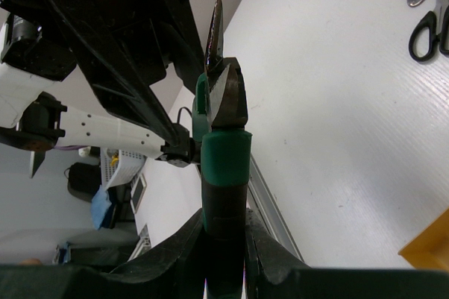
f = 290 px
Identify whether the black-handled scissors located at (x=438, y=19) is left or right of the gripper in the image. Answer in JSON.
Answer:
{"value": "right"}
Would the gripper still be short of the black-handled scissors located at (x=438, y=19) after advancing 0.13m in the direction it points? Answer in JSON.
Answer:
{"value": true}
